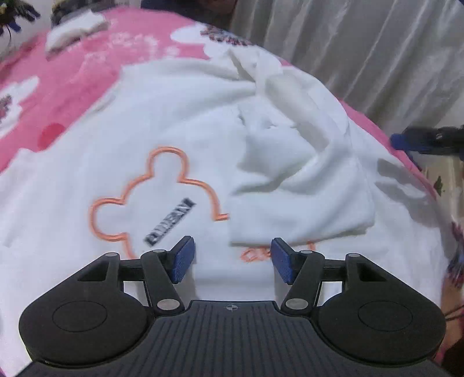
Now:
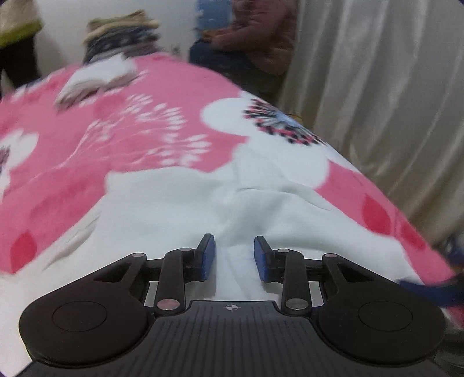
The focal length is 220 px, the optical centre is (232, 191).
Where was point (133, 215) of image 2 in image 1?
[142, 80]
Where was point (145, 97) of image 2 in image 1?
[123, 33]
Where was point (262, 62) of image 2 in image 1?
[210, 4]
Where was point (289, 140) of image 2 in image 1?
[233, 43]
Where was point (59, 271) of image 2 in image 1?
[93, 119]
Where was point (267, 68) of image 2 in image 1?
[214, 9]
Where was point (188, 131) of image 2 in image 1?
[164, 45]
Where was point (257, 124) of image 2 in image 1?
[210, 37]
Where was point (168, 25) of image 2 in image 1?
out of view
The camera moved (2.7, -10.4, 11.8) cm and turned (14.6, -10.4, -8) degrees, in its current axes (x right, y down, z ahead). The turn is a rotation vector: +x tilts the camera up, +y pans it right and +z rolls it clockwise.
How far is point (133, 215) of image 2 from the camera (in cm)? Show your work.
Match in image 1: (142, 80)
Lens distortion: too large to triangulate
Depth by eye ~ 15.8 cm
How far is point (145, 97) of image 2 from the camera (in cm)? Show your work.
Match in image 1: (123, 33)
Lens distortion: too large to triangulate
Depth by eye ~ 31.8 cm
